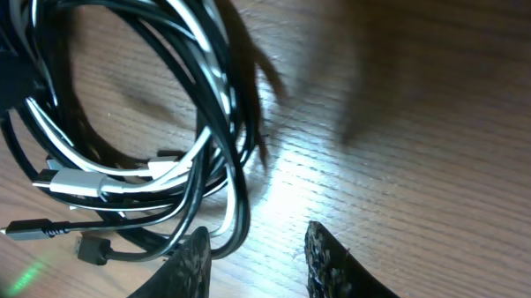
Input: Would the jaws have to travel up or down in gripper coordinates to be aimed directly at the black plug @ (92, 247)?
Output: down
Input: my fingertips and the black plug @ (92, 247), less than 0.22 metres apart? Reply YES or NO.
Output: YES
